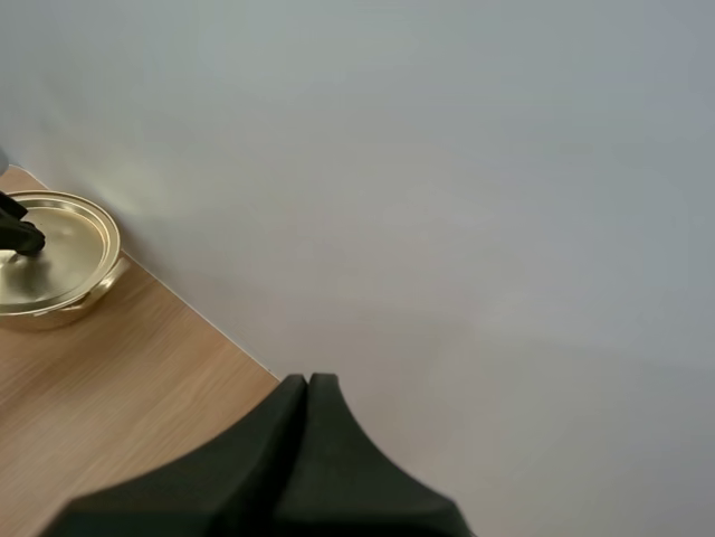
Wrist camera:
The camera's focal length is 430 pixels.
[request] Please determine how far apart pixel [512, 292] and pixel [488, 76] are. [centimetres] Digits only.
[reply] 12.0
[request] Please determine how far apart pixel [162, 392] and pixel [323, 288] are. [centimetres] Digits only.
[reply] 25.6
[request] Please determine how far apart pixel [370, 60] and pixel [695, 270] are. [centimetres] Digits only.
[reply] 17.8
[request] Estimate depth: pixel [323, 288]. [centimetres] Digits only.
[reply] 35.5
[request] What's the front-to-back distance from pixel [689, 20] to pixel [512, 292], relative to the camera, in centimetres? Digits only.
[reply] 10.7
